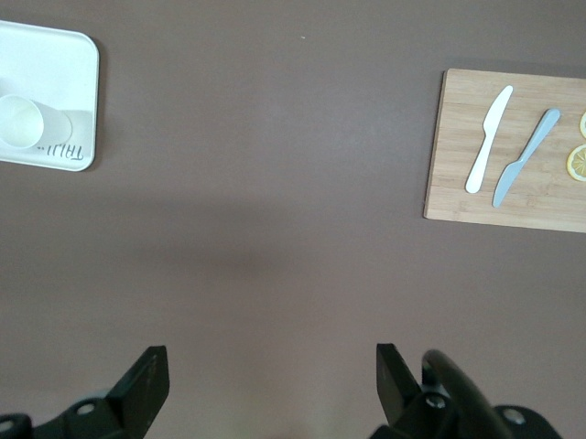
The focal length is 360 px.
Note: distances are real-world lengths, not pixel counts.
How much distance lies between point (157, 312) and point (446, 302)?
0.52 m

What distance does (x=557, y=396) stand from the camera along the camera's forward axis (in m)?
0.65

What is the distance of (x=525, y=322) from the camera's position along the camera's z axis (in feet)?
2.05

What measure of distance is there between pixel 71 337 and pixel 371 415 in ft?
1.90

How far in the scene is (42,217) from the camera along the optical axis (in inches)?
24.30

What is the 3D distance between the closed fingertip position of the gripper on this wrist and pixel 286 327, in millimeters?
493

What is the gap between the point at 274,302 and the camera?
0.63 meters

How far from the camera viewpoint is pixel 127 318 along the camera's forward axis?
64.4cm

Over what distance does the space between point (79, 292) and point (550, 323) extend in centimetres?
84.8

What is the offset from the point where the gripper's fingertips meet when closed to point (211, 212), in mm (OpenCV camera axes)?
(-133, -74, 444)

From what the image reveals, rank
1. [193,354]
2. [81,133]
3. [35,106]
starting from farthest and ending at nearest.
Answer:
1. [193,354]
2. [81,133]
3. [35,106]

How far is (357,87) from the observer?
0.57 meters

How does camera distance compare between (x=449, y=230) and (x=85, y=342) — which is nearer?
(x=449, y=230)

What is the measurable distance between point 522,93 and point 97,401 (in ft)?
2.18

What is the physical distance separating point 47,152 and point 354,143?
1.706 feet

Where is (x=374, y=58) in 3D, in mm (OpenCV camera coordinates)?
(127, -259, 560)

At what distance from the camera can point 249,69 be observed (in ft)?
1.86

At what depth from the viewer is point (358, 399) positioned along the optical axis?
2.161 feet

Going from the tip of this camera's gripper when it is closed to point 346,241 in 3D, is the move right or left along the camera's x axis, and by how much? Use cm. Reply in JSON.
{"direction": "right", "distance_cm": 10.0}

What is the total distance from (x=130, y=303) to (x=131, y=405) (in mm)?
583

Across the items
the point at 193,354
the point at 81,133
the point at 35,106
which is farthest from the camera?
the point at 193,354

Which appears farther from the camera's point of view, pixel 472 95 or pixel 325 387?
pixel 325 387

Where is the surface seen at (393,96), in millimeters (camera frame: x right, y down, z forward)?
(159, -201, 569)

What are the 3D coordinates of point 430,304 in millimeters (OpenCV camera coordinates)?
(240, 147, 624)

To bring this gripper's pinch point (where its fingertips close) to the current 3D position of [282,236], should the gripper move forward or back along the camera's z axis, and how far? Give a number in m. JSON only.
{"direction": "forward", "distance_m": 0.448}

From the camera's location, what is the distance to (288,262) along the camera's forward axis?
24.35 inches

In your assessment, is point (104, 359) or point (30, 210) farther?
point (104, 359)
